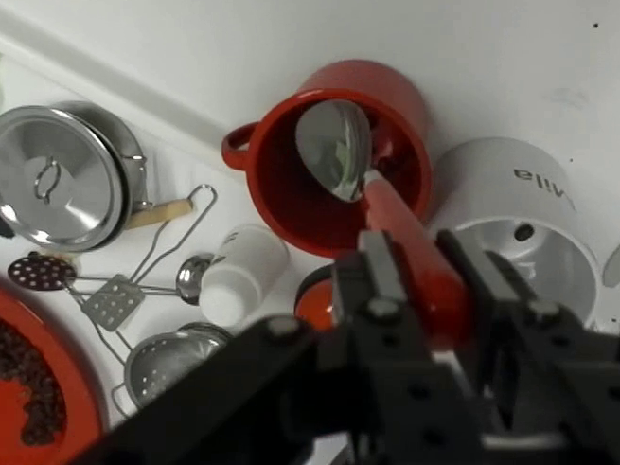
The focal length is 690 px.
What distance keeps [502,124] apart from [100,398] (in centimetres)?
35.9

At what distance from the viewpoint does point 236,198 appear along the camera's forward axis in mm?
432

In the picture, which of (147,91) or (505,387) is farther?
(147,91)

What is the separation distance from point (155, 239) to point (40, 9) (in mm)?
158

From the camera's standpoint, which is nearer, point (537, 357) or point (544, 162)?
point (537, 357)

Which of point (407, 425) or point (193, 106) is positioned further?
point (193, 106)

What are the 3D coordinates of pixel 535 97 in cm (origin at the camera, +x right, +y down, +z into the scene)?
(12.0, -7.2, 37.1)

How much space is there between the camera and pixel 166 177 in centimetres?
43.3

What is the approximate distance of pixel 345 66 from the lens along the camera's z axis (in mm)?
359

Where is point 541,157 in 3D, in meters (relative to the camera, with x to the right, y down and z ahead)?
(0.124, -0.040, 0.375)

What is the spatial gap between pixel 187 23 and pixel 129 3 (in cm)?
3.6

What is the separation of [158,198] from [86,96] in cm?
7.9

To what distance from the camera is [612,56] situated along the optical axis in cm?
35.5

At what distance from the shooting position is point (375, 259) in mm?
154

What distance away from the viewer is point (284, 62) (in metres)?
0.386

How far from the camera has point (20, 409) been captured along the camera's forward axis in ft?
1.823

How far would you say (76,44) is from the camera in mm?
404

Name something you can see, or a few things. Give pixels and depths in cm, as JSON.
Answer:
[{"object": "spoon", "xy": [393, 209], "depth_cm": 19.2}, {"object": "white mug", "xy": [496, 188], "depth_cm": 33.1}]
